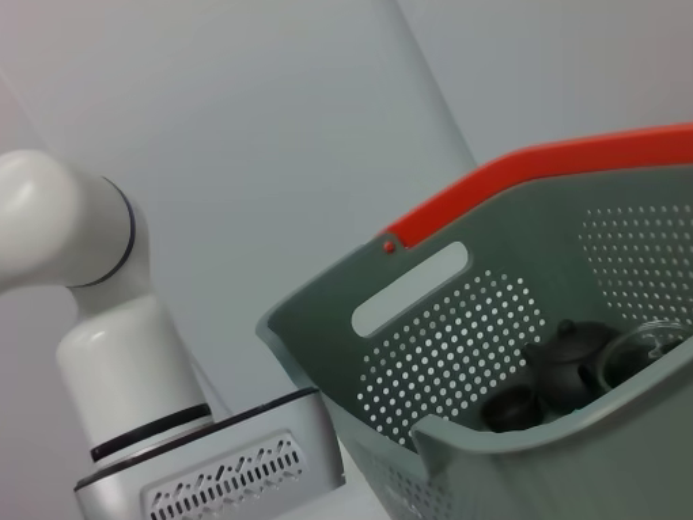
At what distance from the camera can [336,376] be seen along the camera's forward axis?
0.585 m

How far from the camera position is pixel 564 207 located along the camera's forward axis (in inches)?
23.23

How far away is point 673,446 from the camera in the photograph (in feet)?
0.928

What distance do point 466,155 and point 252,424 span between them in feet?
1.933

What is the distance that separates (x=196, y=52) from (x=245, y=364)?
315 mm

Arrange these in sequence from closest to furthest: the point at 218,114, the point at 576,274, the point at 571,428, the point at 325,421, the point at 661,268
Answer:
the point at 571,428 → the point at 325,421 → the point at 661,268 → the point at 576,274 → the point at 218,114

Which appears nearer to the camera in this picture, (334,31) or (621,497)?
(621,497)

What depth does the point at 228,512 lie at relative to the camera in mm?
351

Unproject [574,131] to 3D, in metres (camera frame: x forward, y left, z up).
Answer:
(0.684, -0.189, 0.107)

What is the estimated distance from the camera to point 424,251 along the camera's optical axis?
24.01 inches

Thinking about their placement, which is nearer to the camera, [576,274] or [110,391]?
[110,391]

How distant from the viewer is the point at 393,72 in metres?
0.851

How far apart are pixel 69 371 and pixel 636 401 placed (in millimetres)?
256

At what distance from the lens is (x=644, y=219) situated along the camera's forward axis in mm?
529

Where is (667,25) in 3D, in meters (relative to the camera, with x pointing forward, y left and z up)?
(0.531, -0.207, 0.151)

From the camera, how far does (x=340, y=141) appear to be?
0.849 m

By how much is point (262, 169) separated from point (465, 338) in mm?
310

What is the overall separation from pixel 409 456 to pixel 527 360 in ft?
0.906

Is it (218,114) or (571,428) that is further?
(218,114)

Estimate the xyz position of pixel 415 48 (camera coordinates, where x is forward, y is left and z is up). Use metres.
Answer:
(0.851, -0.071, 0.217)

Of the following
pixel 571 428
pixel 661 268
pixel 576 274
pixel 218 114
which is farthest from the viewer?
pixel 218 114

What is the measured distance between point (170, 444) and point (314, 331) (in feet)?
0.752

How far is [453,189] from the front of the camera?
23.90 inches
